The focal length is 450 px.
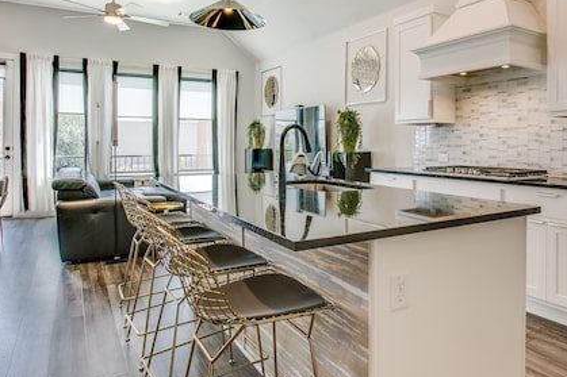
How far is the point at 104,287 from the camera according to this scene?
415 centimetres

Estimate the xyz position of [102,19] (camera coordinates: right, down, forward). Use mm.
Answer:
(-3060, -2910, 7918)

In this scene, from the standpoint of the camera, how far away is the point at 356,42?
5.87 m

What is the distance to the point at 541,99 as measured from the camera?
347 centimetres

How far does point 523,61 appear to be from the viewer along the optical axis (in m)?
3.19

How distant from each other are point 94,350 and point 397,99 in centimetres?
355

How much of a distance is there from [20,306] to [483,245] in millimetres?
3458

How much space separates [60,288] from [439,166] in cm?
360

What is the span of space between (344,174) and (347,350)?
3.96 meters

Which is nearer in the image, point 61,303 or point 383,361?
point 383,361

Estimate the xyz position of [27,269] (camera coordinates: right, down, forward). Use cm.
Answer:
(-244, 76, 478)

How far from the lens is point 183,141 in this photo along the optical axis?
884 cm

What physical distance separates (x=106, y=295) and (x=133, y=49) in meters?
5.59

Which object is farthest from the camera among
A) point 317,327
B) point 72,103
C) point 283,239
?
point 72,103

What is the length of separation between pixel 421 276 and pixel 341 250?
333 mm

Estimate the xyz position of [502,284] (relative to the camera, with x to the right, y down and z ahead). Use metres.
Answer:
(0.93, 0.41, 1.84)

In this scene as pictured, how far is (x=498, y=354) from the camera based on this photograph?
185 centimetres

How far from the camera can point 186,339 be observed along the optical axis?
9.84ft

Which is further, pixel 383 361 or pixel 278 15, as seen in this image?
pixel 278 15

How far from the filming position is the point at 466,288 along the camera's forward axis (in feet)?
5.68

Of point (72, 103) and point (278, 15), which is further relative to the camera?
point (72, 103)

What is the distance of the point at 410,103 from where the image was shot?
453 cm

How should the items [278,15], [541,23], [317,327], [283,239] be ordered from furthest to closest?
[278,15] → [541,23] → [317,327] → [283,239]
